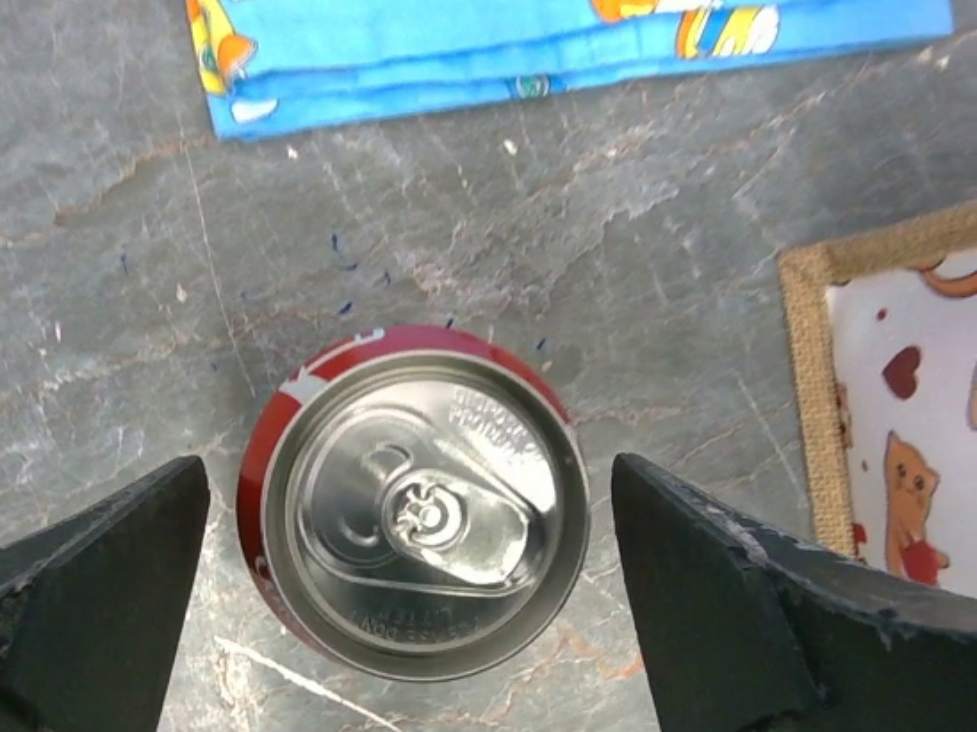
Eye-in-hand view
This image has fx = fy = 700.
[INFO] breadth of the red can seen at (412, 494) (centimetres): 5.9
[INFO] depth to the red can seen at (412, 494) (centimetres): 11.2
